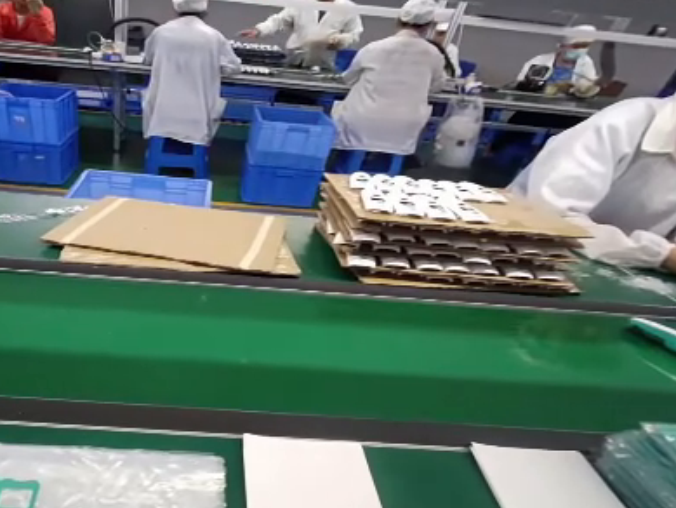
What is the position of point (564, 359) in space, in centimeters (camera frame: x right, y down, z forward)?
(49.3, 32.3, 135.6)

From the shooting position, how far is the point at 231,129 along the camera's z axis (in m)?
3.611

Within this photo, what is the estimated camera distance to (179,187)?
1.758 metres

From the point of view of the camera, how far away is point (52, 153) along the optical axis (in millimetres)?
3003

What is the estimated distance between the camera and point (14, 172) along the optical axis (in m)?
2.960

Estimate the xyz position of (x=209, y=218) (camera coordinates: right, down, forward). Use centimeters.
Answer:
(-23.4, -9.0, 99.6)

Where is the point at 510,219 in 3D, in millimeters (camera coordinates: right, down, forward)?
(249, -62, 951)

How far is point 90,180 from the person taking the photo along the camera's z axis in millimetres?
1723

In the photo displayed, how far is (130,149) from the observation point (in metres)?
3.865

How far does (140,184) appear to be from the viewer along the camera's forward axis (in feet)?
5.692

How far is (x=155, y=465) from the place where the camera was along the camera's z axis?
0.380 meters

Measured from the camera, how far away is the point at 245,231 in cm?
94.9
